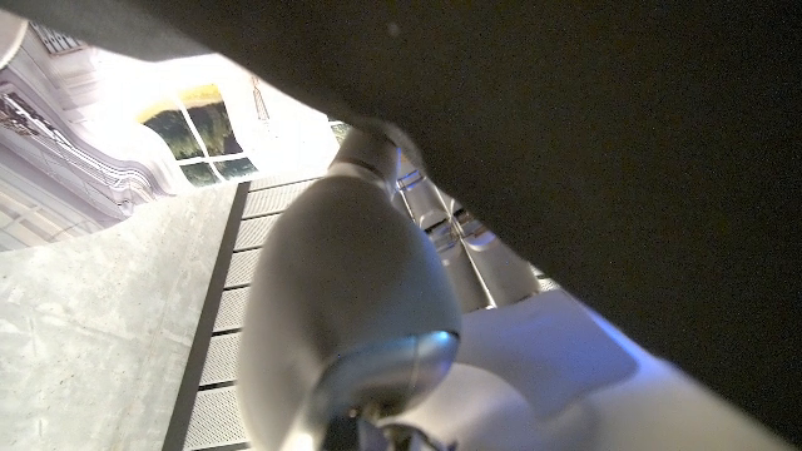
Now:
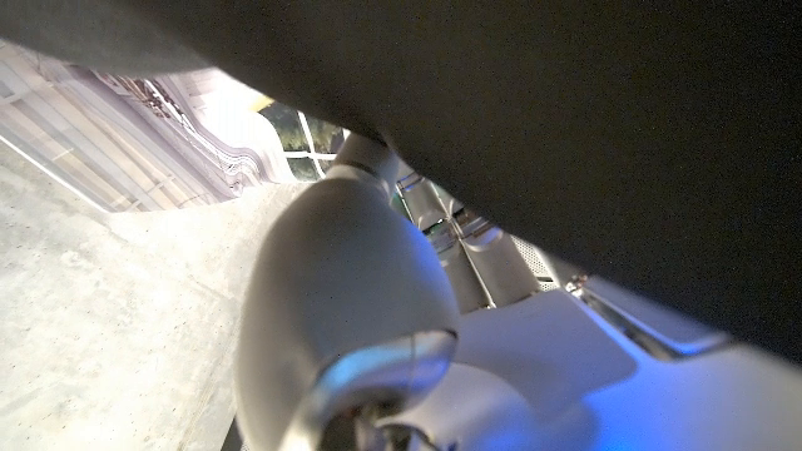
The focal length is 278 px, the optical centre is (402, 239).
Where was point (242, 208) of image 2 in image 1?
[131, 240]
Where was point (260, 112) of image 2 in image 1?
[145, 123]
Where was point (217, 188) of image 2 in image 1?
[102, 210]
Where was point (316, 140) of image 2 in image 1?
[208, 145]
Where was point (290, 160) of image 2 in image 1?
[184, 168]
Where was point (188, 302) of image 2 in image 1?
[75, 351]
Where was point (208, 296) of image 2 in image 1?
[101, 340]
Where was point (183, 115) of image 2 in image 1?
[56, 131]
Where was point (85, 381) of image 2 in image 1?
out of view
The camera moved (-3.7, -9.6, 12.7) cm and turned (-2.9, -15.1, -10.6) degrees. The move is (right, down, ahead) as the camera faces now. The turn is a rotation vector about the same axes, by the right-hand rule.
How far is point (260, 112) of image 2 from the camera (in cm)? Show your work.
In image 1: (145, 123)
Lens distortion: small, but non-square pixels can throw off triangulation
Depth by eye ~ 49.4 cm
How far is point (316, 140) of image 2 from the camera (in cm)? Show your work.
In image 1: (208, 145)
Lens distortion: small, but non-square pixels can throw off triangulation
Depth by eye ~ 51.1 cm
